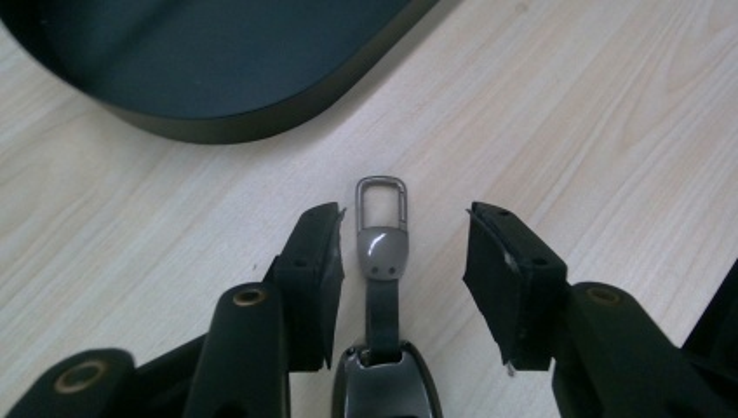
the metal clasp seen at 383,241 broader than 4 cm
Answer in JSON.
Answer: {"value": false}
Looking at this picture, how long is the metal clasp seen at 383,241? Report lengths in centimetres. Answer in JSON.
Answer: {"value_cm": 4.3}
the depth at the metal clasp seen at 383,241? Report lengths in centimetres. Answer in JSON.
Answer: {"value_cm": 14.8}
